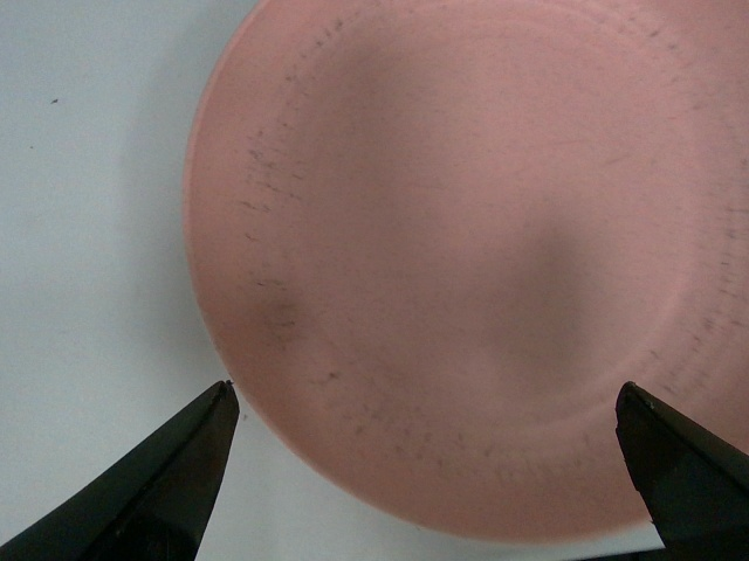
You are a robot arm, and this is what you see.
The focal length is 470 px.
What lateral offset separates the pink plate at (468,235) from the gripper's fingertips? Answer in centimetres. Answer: 2.7 right
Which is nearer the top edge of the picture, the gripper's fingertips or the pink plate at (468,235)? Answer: the pink plate at (468,235)
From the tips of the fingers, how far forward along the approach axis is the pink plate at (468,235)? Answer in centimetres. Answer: 8.5
